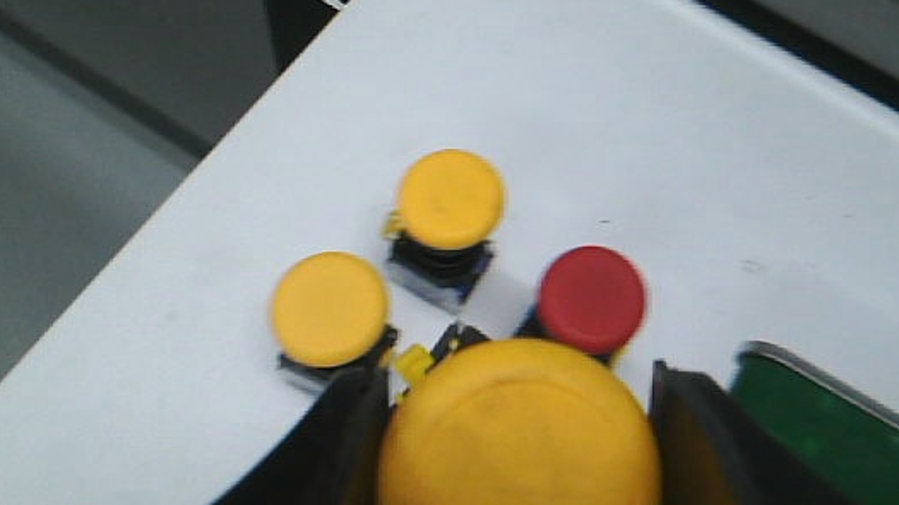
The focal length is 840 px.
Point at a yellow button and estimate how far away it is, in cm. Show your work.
Pixel: (519, 476)
Edges: (379, 493), (660, 493)
Apparent span = 660 - 379 = 281 px
Real span ~ 3.7 cm
Distance = focal length * real span / apparent span = 840 * 3.7 / 281 = 11.1 cm
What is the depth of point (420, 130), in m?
0.38
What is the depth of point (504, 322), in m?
0.35
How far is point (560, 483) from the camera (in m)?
0.11
